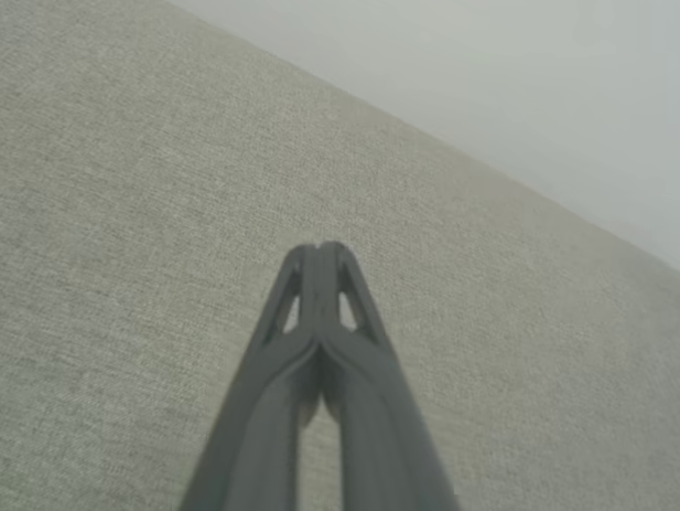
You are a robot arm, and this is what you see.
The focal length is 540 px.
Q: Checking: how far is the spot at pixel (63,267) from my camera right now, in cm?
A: From the lens, the spot at pixel (63,267) is about 20.6 cm away.
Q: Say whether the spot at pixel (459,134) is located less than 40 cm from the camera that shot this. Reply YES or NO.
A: NO
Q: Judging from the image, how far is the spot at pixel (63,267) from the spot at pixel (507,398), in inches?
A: The 3D distance between the spot at pixel (63,267) and the spot at pixel (507,398) comes to 8.4 in.
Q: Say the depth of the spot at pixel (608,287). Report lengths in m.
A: Along the camera's viewing axis, the spot at pixel (608,287) is 0.419 m out.
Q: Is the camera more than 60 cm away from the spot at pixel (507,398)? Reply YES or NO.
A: NO
